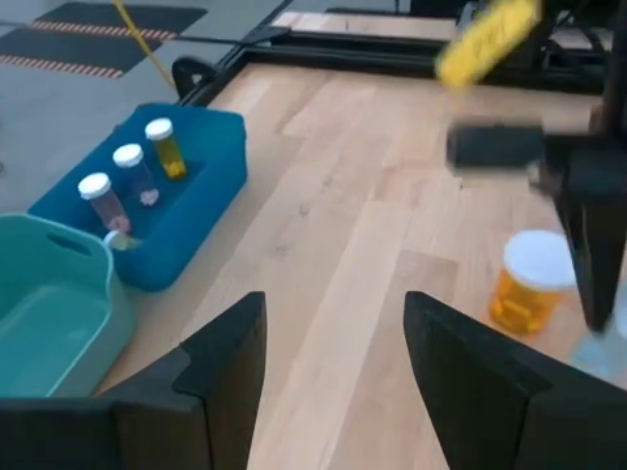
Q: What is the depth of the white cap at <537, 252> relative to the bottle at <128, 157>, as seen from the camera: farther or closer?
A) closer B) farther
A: A
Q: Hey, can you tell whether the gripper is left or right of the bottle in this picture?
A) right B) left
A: A
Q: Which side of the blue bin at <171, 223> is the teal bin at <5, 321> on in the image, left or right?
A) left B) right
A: A
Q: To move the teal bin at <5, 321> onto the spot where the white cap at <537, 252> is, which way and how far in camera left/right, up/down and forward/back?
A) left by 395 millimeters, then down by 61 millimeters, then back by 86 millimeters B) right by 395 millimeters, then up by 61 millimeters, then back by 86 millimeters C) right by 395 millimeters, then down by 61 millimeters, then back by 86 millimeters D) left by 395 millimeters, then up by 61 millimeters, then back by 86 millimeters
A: B
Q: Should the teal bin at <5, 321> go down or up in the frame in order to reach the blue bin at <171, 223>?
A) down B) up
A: B
